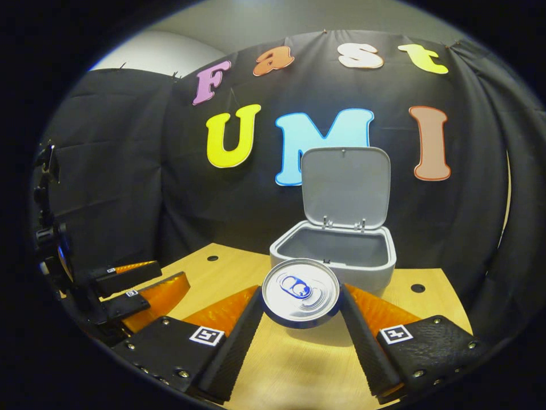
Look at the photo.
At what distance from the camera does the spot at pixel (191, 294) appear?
0.479 m
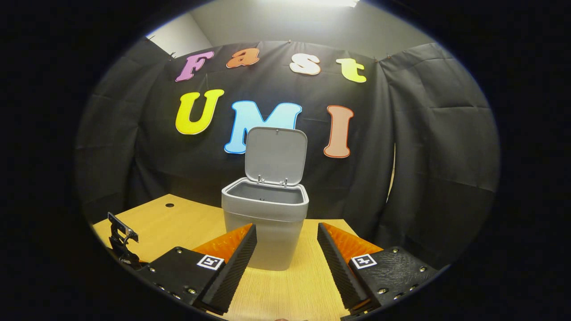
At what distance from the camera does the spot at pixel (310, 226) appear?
0.633 m
